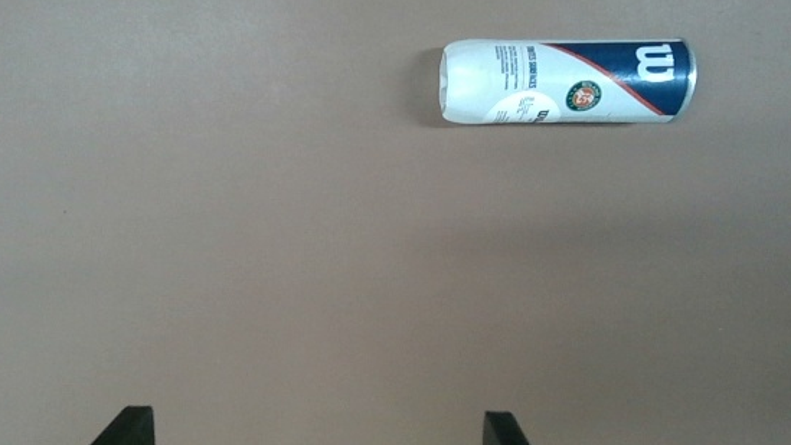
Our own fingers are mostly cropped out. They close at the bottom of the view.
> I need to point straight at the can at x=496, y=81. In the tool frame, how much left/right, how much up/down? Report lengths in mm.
132 millimeters to the right and 164 millimeters up
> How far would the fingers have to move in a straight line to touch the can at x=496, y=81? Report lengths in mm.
approximately 392 millimeters
